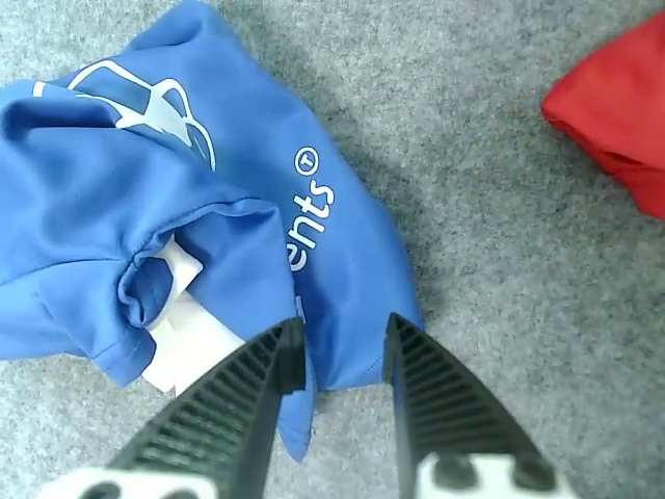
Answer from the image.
Looking at this photo, what's the depth of point (610,42)? Roughly is fine. 222 mm.
what is distance of the blue shirt seen at (156,207) to the camera
Roughly is fine. 175 mm.
Taking point (202,224) as the reference, how far behind it is point (320,436) in depth? Roughly is fine. 60 mm.
need distance the blue shirt seen at (156,207) to point (610,42)
Roughly is fine. 219 mm.
Guess how far point (86,384) is from the lens. Roughly is fine. 268 mm.
Determine the distance from point (202,224) to point (320,436). Roughly is fine. 135 mm.
